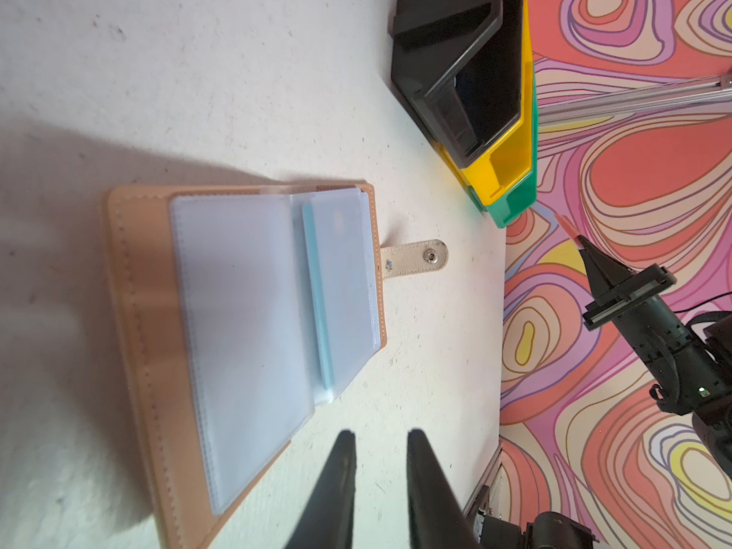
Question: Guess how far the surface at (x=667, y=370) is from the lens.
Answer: 36.6 cm

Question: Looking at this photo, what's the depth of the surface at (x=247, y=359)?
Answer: 12.3 cm

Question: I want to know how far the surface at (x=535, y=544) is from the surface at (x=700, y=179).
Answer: 71.6 cm

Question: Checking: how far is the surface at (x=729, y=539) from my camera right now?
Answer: 55.7 cm

